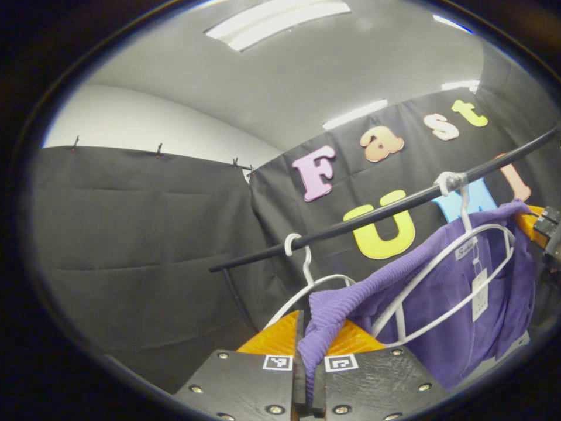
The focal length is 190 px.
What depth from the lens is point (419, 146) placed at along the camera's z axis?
28.69 inches

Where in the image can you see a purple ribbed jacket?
(456, 315)

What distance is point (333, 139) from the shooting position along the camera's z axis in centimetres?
104.8

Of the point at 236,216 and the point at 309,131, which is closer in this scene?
the point at 236,216

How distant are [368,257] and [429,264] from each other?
0.752 meters

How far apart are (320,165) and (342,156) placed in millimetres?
148

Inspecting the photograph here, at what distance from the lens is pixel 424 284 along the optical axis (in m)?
0.135

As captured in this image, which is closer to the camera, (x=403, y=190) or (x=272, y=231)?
(x=403, y=190)

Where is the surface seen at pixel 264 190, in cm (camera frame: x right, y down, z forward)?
(-11.7, -15.8, 130.2)

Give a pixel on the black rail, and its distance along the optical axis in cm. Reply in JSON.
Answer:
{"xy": [375, 214], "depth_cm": 23.3}

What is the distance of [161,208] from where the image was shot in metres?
0.847

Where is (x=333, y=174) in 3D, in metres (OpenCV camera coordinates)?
(0.302, -0.234, 1.023)

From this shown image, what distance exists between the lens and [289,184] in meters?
1.190

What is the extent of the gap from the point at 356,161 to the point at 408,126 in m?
0.406

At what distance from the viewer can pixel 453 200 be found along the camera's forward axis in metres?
0.565

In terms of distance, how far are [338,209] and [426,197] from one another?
79.0 cm

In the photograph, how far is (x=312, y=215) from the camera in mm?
1059

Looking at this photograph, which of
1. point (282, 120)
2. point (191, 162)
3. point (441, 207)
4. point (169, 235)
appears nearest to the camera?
point (441, 207)

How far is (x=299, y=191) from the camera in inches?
44.54
